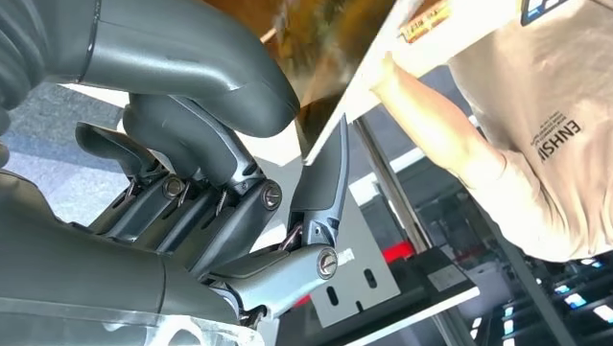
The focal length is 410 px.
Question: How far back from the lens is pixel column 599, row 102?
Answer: Roughly 0.623 m from the viewpoint.

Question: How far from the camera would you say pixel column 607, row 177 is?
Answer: I'd say 0.608 m.

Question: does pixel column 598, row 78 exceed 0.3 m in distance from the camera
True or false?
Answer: true

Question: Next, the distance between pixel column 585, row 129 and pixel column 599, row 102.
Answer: Around 0.046 m, point to point.

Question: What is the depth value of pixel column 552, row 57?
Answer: The camera is 0.680 m from pixel column 552, row 57.

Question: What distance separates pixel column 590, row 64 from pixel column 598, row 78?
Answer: Straight line: 0.028 m.

